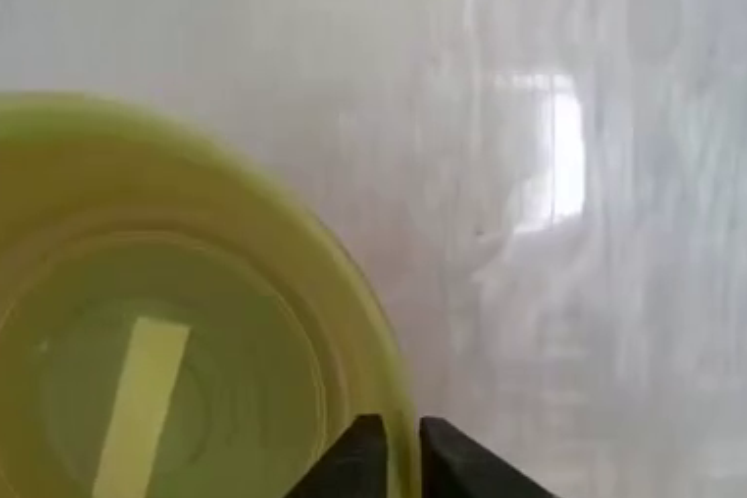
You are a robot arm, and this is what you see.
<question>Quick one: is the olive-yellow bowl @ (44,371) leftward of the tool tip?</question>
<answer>Yes</answer>
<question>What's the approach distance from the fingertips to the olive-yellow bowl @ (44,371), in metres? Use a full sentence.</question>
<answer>The forward offset of the olive-yellow bowl @ (44,371) from the gripper's fingertips along the tool axis is 0.033 metres.</answer>
